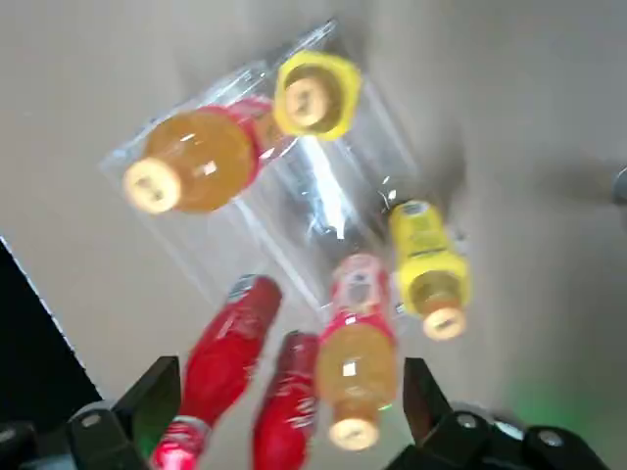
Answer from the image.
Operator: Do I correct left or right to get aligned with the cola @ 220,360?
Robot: Confirmed: left.
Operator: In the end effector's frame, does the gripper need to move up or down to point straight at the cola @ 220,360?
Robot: Move the gripper down.
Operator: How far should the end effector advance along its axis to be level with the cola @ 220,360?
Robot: Around 0.111 meters to go.
